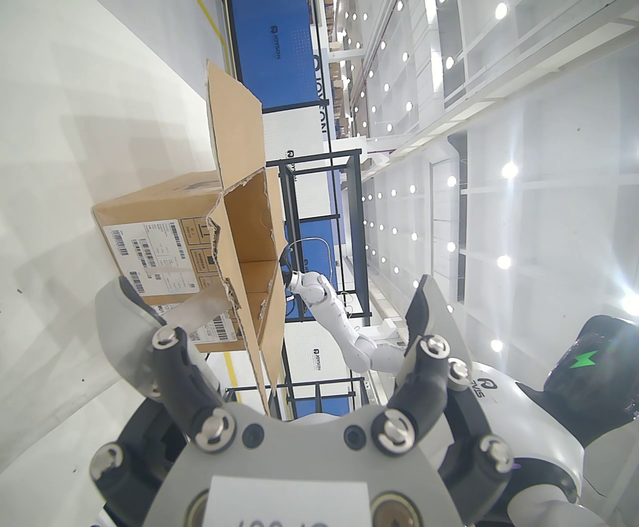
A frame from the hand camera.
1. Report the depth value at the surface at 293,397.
3.71 m
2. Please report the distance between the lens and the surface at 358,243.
1.24 m
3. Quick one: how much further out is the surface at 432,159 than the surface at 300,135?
2.15 m
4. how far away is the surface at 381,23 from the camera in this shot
4.81 m
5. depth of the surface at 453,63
4.01 m
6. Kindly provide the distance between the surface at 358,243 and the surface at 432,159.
5.20 m
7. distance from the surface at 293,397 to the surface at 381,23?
7.65 m
